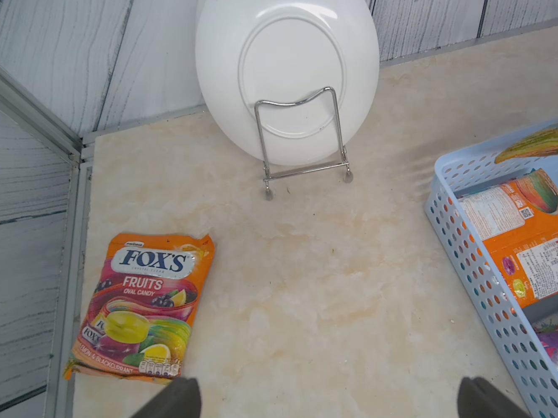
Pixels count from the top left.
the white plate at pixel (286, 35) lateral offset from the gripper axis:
left: 0.032 m
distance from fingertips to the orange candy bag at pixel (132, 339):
0.291 m
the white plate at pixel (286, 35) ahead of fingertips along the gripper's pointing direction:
0.255 m
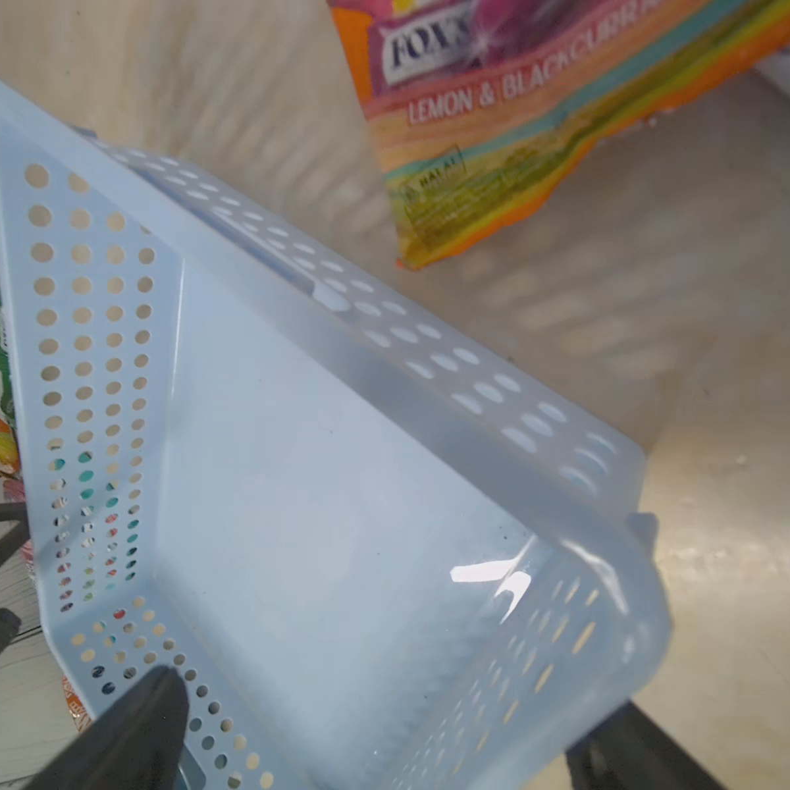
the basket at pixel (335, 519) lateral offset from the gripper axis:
left: 0.020 m
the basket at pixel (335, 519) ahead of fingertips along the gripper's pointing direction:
0.112 m
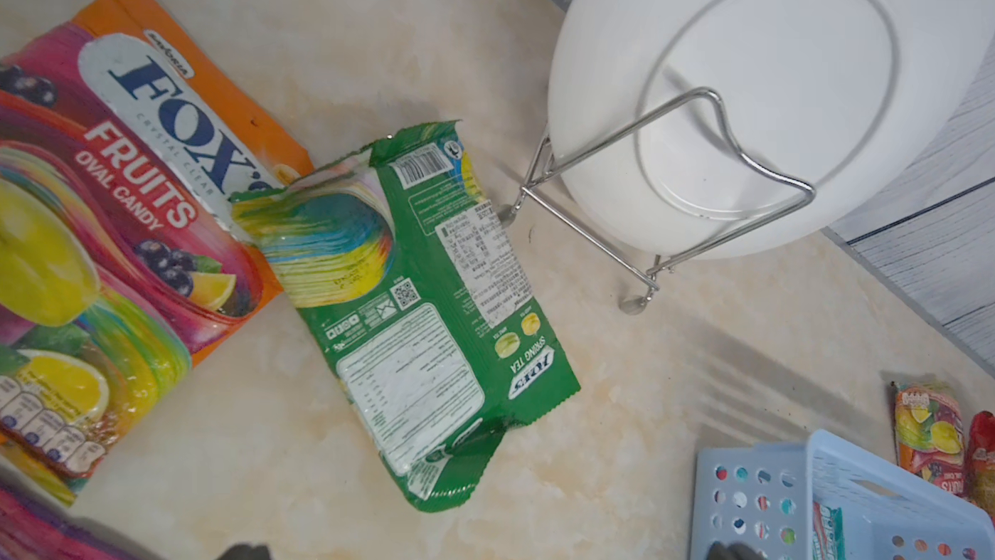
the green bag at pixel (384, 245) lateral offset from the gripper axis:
left: 0.045 m
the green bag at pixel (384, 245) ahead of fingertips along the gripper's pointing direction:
0.161 m
